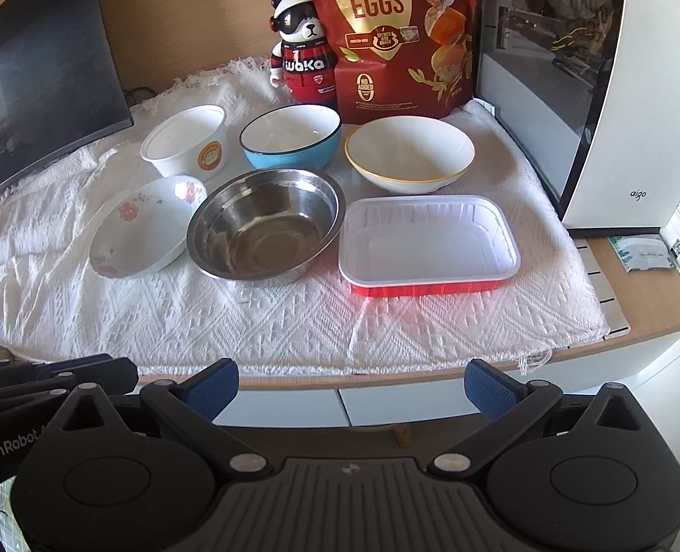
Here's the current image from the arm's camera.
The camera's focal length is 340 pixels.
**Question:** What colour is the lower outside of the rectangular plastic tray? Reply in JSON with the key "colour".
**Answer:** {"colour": "red"}

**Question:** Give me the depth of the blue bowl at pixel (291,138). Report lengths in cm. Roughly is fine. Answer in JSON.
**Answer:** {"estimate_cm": 47}

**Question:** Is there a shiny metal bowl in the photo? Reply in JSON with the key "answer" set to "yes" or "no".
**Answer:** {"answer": "yes"}

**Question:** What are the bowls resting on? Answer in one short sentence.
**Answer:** They are resting on a textured cloth spread over a wooden-edged surface.

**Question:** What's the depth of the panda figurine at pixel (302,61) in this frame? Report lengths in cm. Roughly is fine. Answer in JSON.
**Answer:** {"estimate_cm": 46}

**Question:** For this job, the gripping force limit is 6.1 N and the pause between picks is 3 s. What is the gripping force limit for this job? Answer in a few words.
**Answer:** 6.1 N

